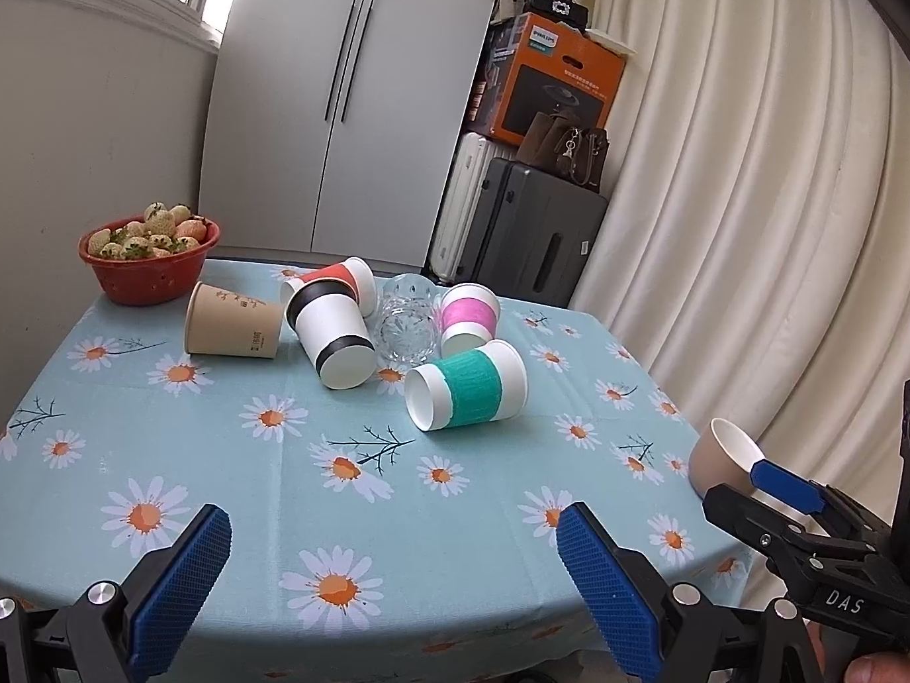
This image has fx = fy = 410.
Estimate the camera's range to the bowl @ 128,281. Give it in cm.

In this image, the depth of the bowl @ 128,281 is roughly 36.5 cm.

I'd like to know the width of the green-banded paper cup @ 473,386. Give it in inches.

For the green-banded paper cup @ 473,386, the width is 2.4 in.

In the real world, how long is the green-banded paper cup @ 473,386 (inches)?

The longest measurement of the green-banded paper cup @ 473,386 is around 4.2 in.

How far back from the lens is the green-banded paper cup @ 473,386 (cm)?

The green-banded paper cup @ 473,386 sits 33.0 cm from the camera.

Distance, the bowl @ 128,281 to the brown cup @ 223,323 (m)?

Straight-line distance, the bowl @ 128,281 to the brown cup @ 223,323: 0.156 m.

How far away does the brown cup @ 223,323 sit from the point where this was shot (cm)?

The camera sees the brown cup @ 223,323 at a depth of 33.5 cm.

